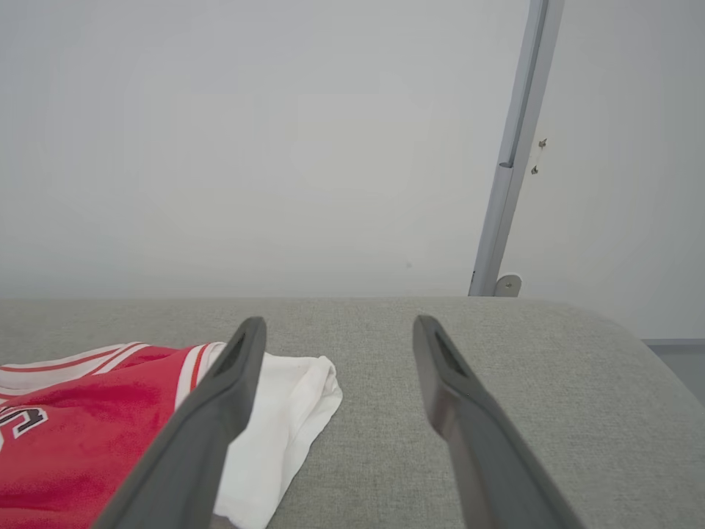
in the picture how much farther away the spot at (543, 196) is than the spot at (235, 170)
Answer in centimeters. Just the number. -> 9.4
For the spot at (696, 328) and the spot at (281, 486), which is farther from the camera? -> spot at (696, 328)
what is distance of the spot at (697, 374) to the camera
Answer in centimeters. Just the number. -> 80.3
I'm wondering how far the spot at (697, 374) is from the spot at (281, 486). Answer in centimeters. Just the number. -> 97.9
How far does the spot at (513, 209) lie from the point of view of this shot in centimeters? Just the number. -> 57.1
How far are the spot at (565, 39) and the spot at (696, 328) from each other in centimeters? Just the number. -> 64.6
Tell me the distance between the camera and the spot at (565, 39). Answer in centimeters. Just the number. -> 46.3
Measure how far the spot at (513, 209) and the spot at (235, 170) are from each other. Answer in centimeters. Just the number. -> 41.5
